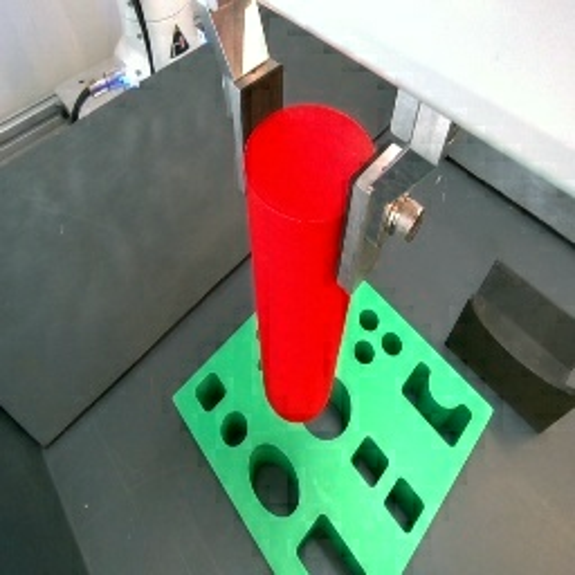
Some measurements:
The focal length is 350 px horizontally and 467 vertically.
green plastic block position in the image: <338, 441>
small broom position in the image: Not in frame.
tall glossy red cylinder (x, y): <299, 261>
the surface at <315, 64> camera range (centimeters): 63.1
